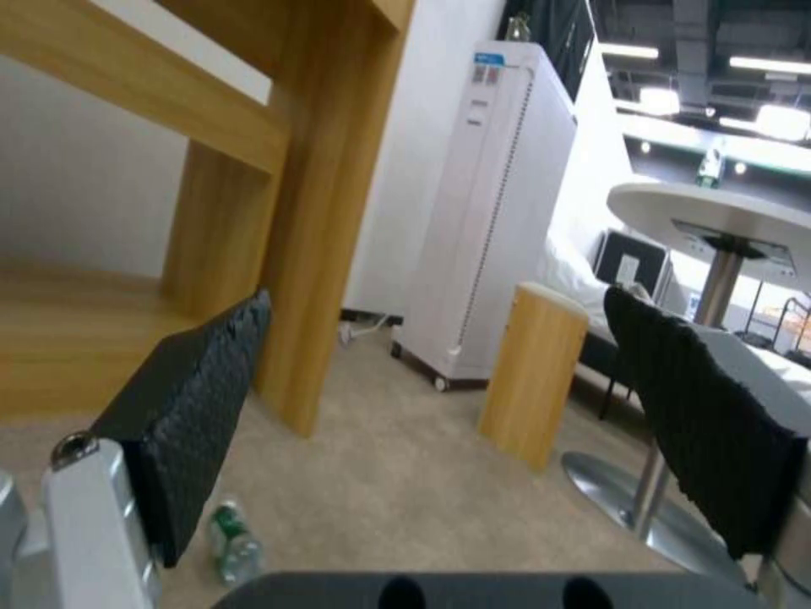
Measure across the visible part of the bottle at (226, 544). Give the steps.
Actual size ≈ 5.5 cm
Opposite edges: (212, 551), (252, 534)
Size in the image = √((252 - 212)² + (551 - 534)²) = 43 px
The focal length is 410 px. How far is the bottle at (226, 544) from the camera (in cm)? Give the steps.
Distance from the camera = focal length · actual size / size in the image = 410 · 5.5 / 43 = 52.4 cm
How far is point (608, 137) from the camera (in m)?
4.07
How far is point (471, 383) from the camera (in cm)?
173.7
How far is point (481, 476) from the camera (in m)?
1.08
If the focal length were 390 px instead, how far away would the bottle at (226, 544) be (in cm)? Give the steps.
Distance from the camera = focal length · actual size / size in the image = 390 · 5.5 / 43 = 49.9 cm
